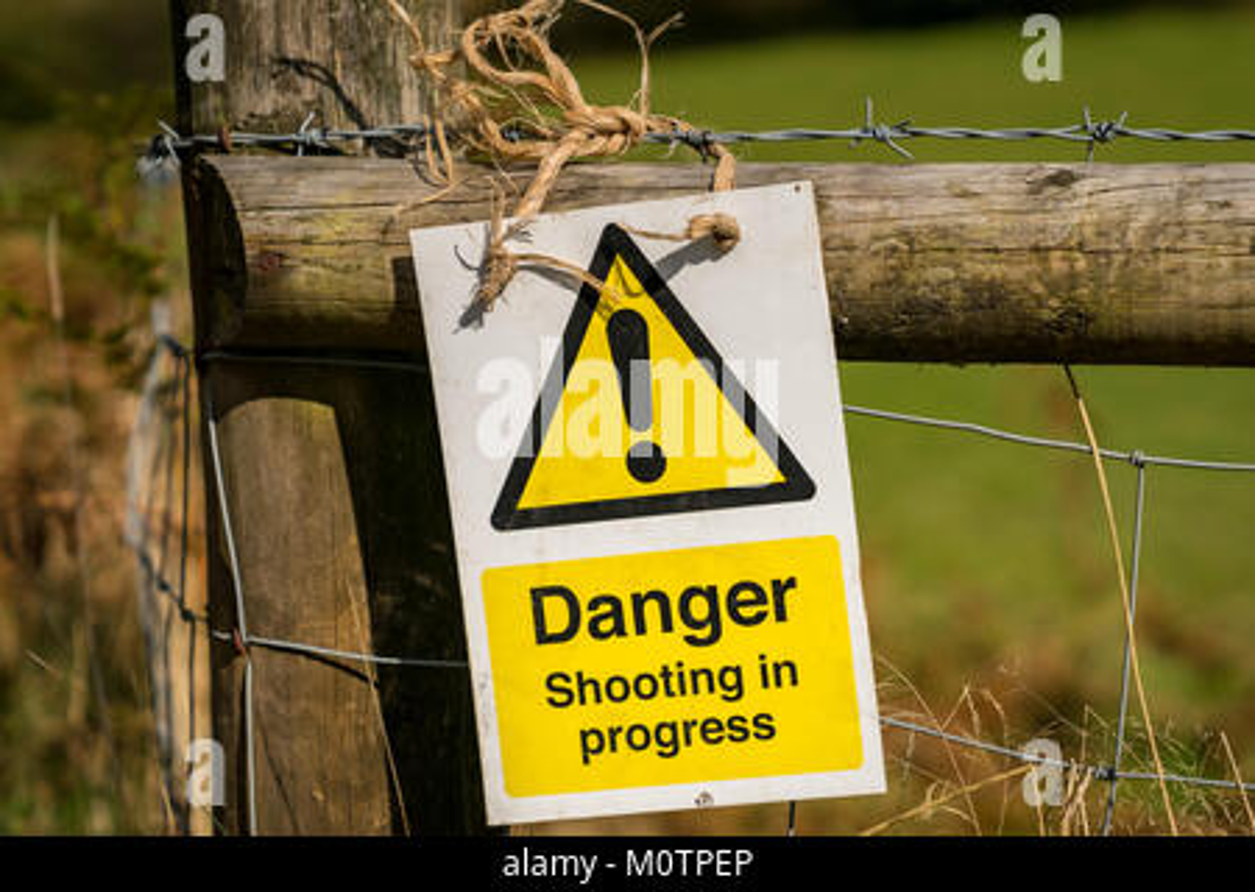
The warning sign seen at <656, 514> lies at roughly 106.4 cm from the camera.
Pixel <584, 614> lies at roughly 107.2 cm from the camera.
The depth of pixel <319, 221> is 109.2 cm.
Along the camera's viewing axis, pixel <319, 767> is 116.4 cm out.
